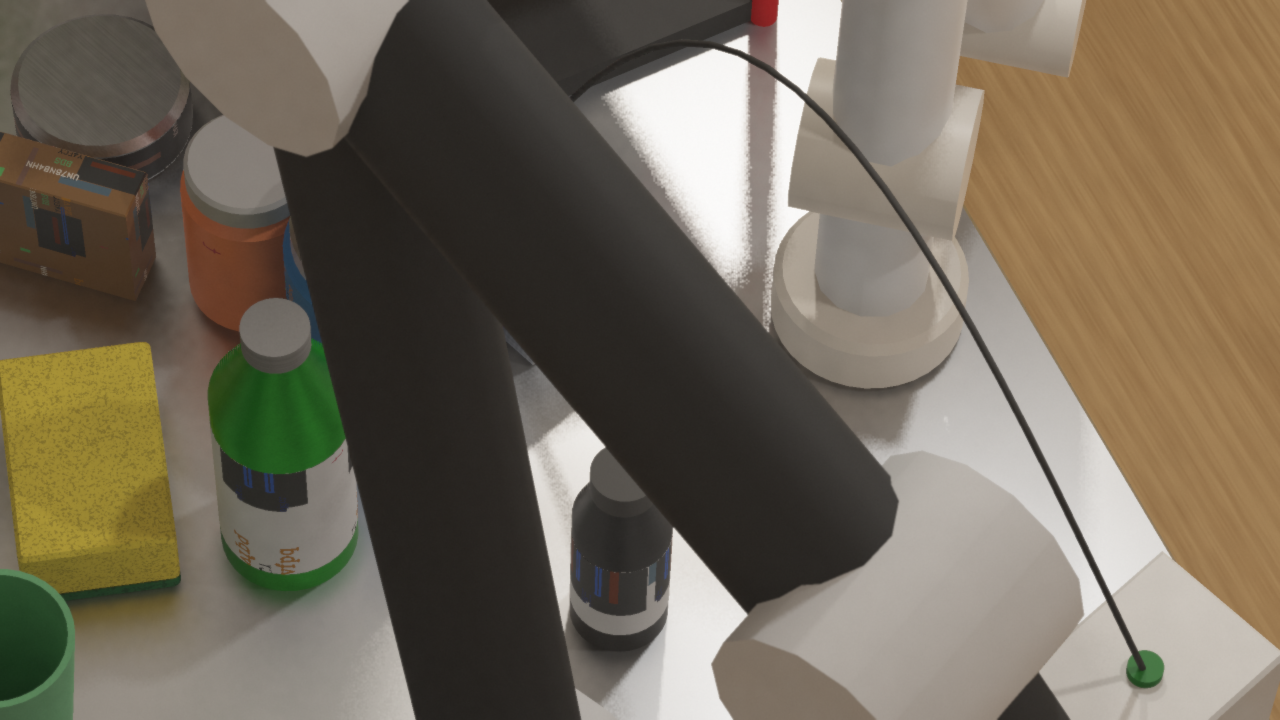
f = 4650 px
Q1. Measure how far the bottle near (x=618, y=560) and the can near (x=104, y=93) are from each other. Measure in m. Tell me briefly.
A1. Roughly 0.37 meters in a straight line.

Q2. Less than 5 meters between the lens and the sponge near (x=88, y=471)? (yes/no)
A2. Yes.

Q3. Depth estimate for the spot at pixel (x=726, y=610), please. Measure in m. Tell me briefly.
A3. 2.09 meters from the camera.

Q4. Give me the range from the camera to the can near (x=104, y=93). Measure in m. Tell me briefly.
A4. Its depth is about 2.20 meters.

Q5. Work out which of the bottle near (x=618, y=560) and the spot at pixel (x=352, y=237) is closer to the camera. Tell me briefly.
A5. The spot at pixel (x=352, y=237) is the nearer one.

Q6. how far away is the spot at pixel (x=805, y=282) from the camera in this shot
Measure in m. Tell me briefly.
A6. The camera is 2.15 meters from the spot at pixel (x=805, y=282).

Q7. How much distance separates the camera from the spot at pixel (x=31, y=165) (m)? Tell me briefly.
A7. Somewhere near 2.13 meters.

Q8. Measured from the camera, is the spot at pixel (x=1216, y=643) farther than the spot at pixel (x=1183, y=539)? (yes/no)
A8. No.

